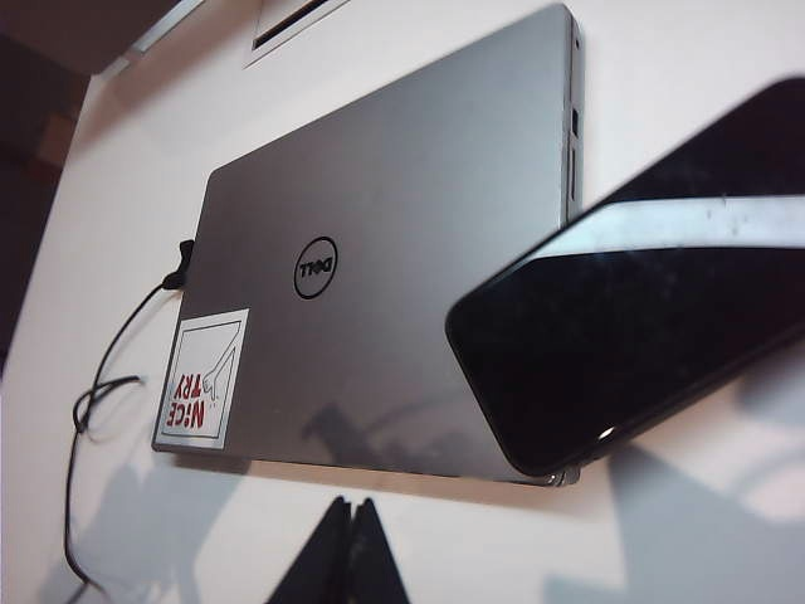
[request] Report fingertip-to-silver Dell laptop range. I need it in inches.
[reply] 10 inches
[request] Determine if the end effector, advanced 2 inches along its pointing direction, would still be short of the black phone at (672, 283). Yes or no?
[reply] yes
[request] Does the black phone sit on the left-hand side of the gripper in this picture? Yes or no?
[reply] no
